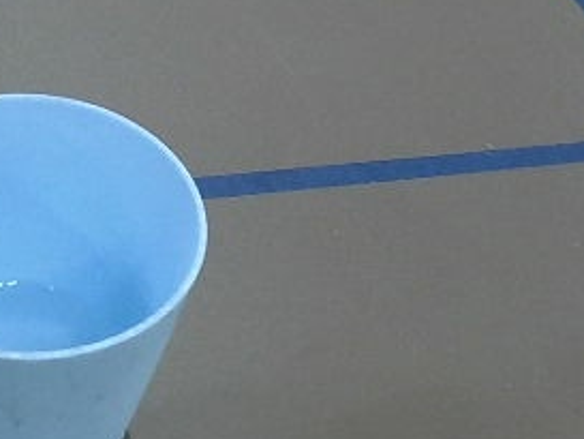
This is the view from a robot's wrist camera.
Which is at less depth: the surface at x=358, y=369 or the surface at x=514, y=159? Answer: The surface at x=358, y=369.
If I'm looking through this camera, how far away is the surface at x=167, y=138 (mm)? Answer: 352 mm.
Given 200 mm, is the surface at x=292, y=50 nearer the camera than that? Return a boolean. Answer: False
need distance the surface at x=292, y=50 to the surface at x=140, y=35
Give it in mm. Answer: 62 mm.
